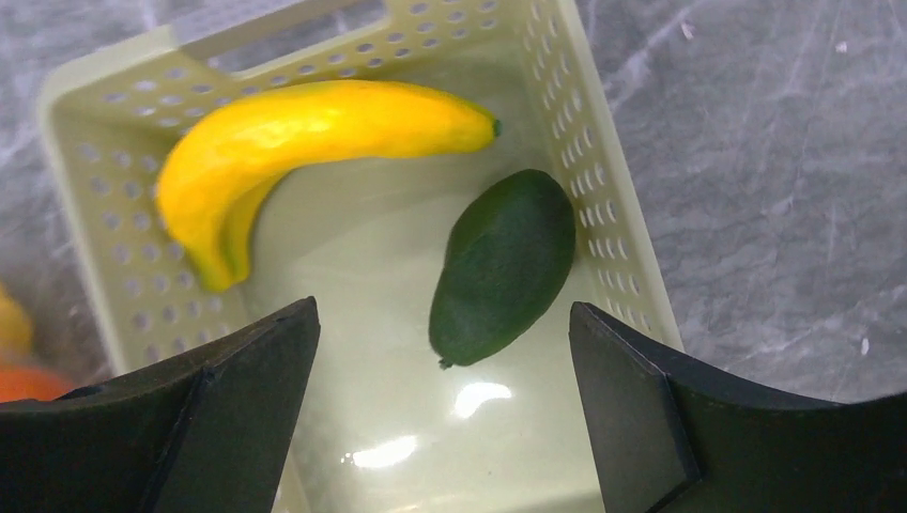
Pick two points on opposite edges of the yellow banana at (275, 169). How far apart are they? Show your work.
True size ~ 13.1 cm
Edges: (167, 229), (424, 87)
Size in the image = sqrt((424 - 167)**2 + (229 - 87)**2) = 294 px
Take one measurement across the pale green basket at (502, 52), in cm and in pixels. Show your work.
True size ~ 21.6 cm
Edges: (60, 191), (626, 166)
Size in the image = sqrt((626 - 60)**2 + (191 - 166)**2) = 567 px
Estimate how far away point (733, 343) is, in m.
0.24
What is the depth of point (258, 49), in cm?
25.7
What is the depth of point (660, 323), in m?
0.17
